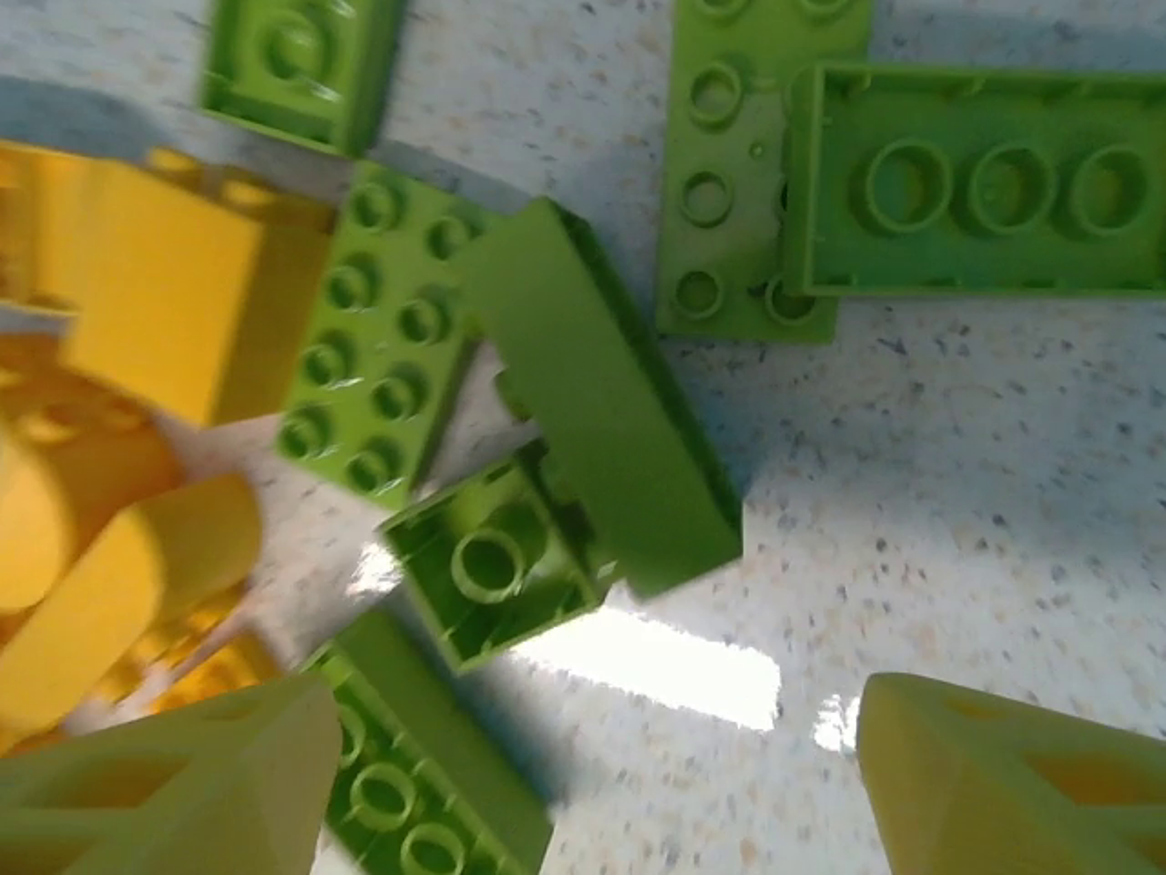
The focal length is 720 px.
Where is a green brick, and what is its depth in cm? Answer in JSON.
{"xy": [427, 797], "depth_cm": 14.5}
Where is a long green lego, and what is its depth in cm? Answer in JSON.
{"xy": [1013, 183], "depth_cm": 10.6}
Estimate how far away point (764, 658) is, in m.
0.144
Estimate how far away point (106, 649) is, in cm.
13.9
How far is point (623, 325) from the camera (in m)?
0.114
